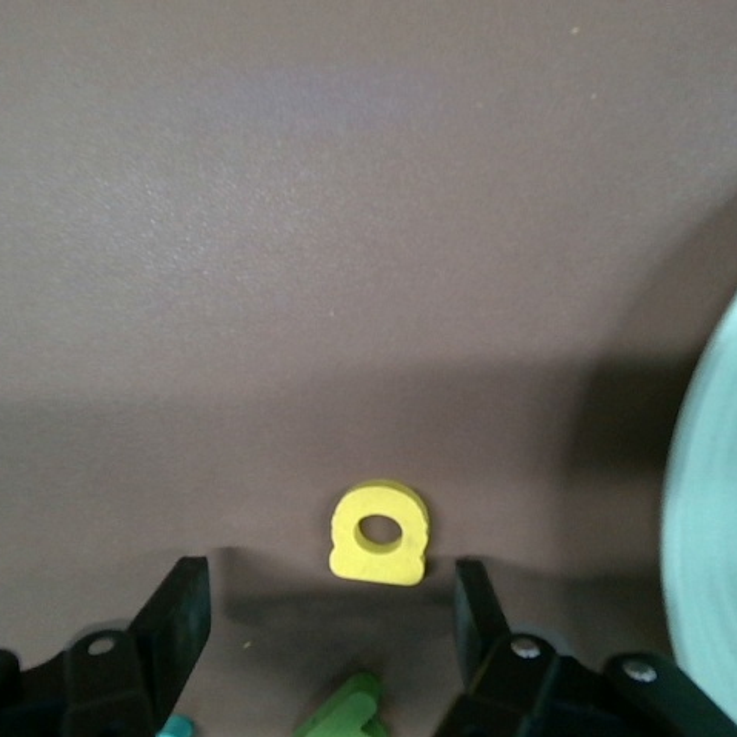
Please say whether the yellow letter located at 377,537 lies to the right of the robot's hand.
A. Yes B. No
A

